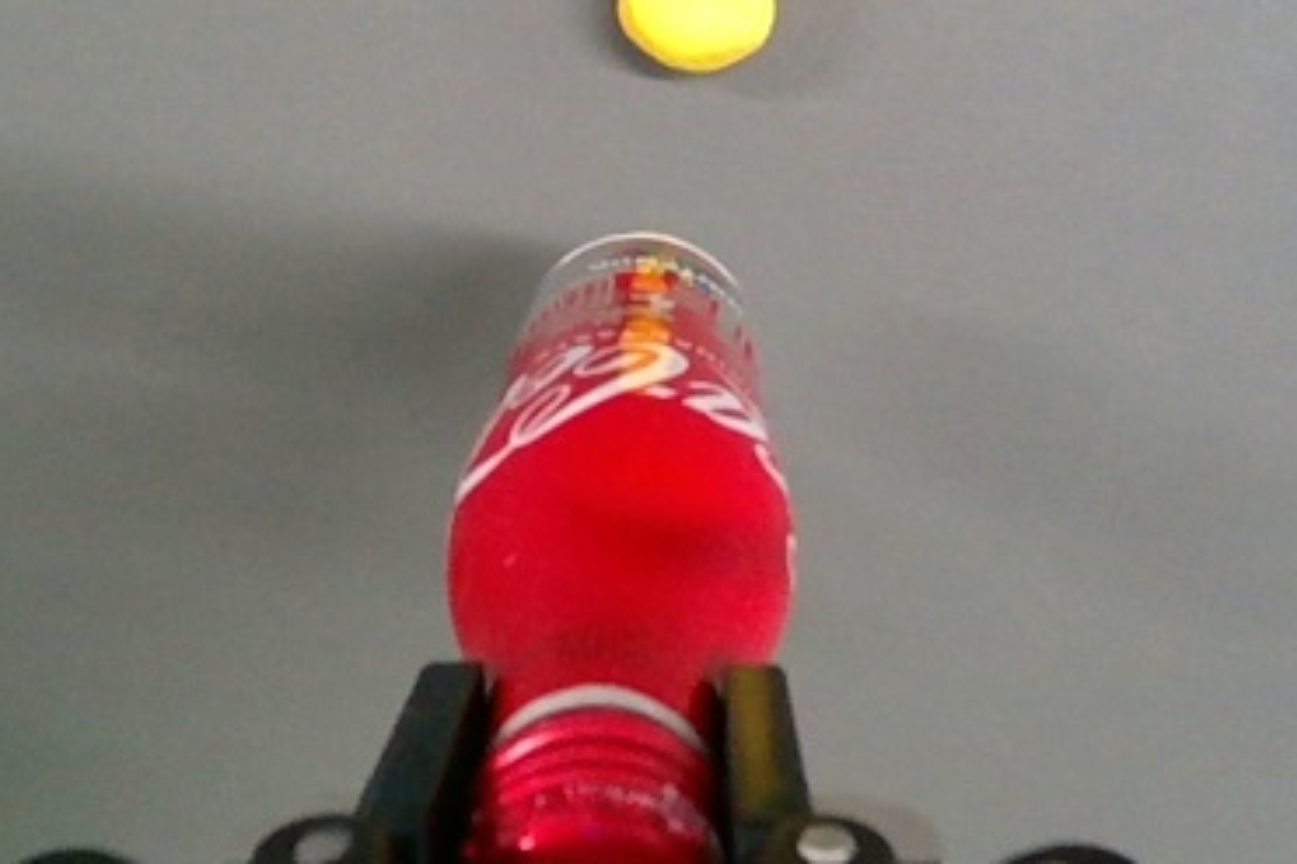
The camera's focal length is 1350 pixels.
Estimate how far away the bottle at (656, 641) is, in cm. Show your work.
Real size: about 3.8 cm
Endpoints: (459, 641), (777, 641)
Apparent size = 777 - 459 = 318 px
Distance from the camera = focal length * real size / apparent size = 1350 * 3.8 / 318 = 16.1 cm
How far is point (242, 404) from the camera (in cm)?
43.1
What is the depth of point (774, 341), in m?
0.430
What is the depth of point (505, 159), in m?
0.410
